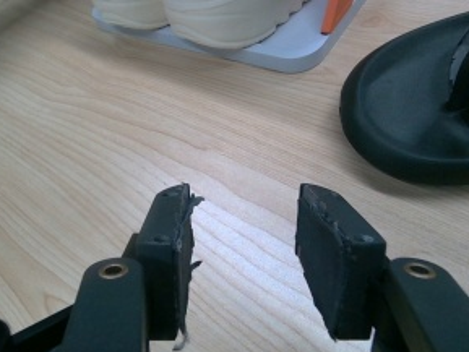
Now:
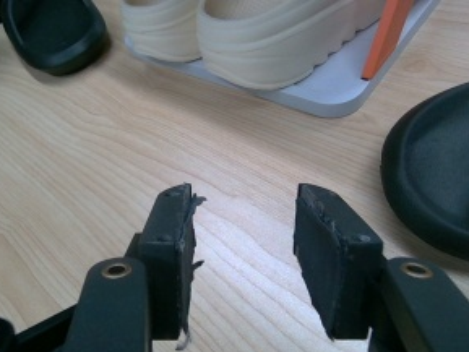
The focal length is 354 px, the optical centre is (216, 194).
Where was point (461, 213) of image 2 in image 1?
[413, 142]
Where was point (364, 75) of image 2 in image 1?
[323, 29]
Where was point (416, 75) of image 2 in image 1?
[372, 30]
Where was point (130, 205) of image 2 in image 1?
[105, 165]
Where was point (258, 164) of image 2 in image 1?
[227, 119]
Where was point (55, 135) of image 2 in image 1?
[27, 107]
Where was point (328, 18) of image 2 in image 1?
out of view
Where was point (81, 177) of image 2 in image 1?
[55, 144]
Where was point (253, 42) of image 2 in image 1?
[216, 0]
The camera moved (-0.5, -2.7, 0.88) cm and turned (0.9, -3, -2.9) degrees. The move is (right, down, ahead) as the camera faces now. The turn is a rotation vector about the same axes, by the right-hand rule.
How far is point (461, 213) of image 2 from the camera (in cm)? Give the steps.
Match in image 1: (413, 142)
Lens distortion: small
Without the rotation = (413, 142) rotated by (-0.9, 3, 2.9) degrees = (440, 157)
Disparity in y = 157 - 213 = -56 px
Pixels from centre = 157 - 194 = -37 px
Depth = (focal length · move down - pixels from centre · move ahead) / disparity = (354 · (-2.7) - (-37) · 0.88) / (-56) = (-955.8 - (-32.56)) / (-56) = -923.24 / (-56) = 16.5 cm
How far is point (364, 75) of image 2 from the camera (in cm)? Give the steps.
Match in image 1: (323, 29)
Lens distortion: small
Without the rotation = (323, 29) rotated by (-0.9, 3, 2.9) degrees = (351, 39)
Disparity in y = 39 - 75 = -36 px
Pixels from centre = 39 - 194 = -155 px
Depth = (focal length · move down - pixels from centre · move ahead) / disparity = (354 · (-2.7) - (-155) · 0.88) / (-36) = (-955.8 - (-136.4)) / (-36) = -819.4 / (-36) = 22.8 cm
